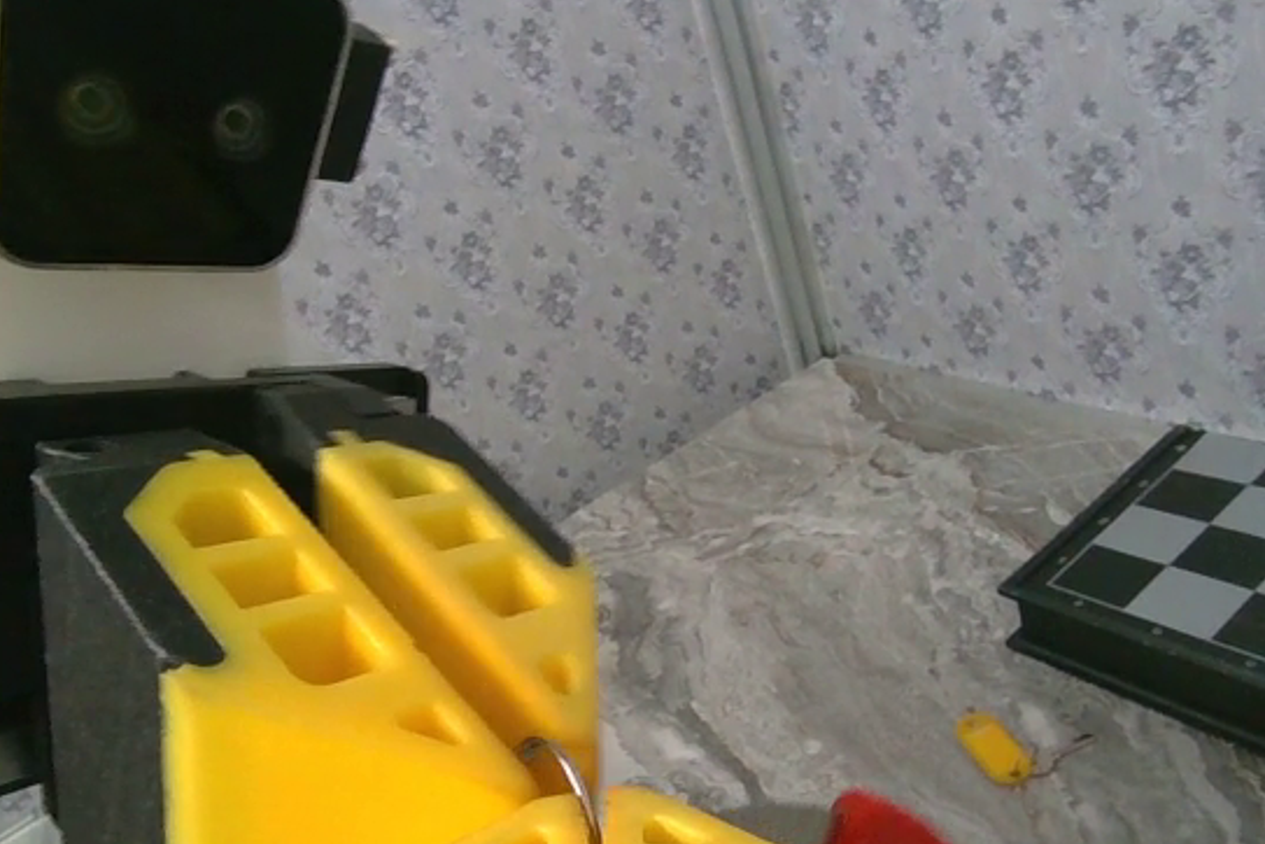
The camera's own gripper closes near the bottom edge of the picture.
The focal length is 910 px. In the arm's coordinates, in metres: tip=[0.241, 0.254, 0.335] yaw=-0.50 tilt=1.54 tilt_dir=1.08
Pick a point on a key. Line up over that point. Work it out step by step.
Key: pixel (988, 747)
Going straight down, the gripper lands: below the image
Error right in the image ≈ 0.111 m
Error up in the image ≈ 0.281 m
Image right, in the arm's axes = (cos(yaw), sin(yaw)) = (cos(-0.50), sin(-0.50)) = (0.878, -0.479)
Image up, in the arm's axes = (-sin(yaw), cos(yaw)) = (0.479, 0.878)
Move = error right * image right + error up * image up = 0.111 * (0.878, -0.479) + 0.281 * (0.479, 0.878) = (0.232, 0.194) m
Target = tip + move = (0.241, 0.254) + (0.232, 0.194) = (0.473, 0.448) m
Length of the move = sqrt(0.232^2 + 0.194^2) = 0.302 m
Lined up before the move (within 0.02 m)? 0.302 >= 0.02, so no
